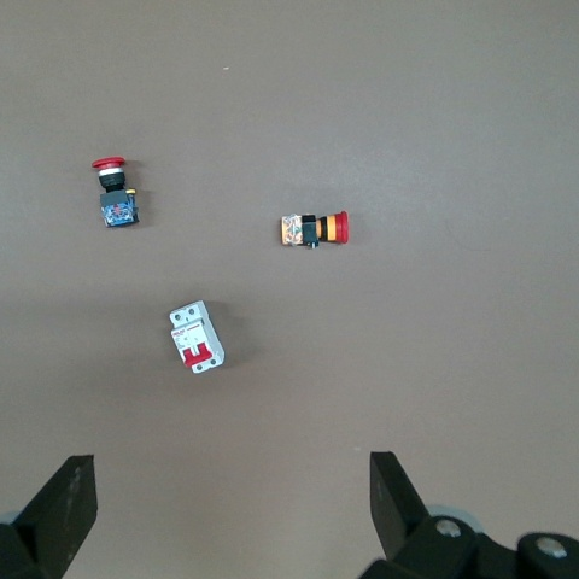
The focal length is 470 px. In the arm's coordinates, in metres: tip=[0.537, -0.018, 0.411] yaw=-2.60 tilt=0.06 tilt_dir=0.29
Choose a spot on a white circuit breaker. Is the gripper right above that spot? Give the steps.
White circuit breaker: pixel (194, 337)
Going straight down, the gripper lands at: (269, 305)
Error right in the picture ≈ -0.080 m
Error up in the picture ≈ -0.026 m
Picture right, in the arm's axes = (cos(yaw), sin(yaw)) = (cos(-2.60), sin(-2.60)) = (-0.857, -0.516)
Picture up, in the arm's axes = (-sin(yaw), cos(yaw)) = (0.516, -0.857)
Move = error right * picture right + error up * picture up = -0.080 * (-0.857, -0.516) + (-0.026) * (0.516, -0.857) = (0.055, 0.064) m
Target = tip + move = (0.537, -0.018) + (0.055, 0.064) = (0.592, 0.046) m
Length of the move = sqrt(0.055^2 + 0.064^2) = 0.084 m
Lined up (within 0.02 m)? 0.084 >= 0.02, so no
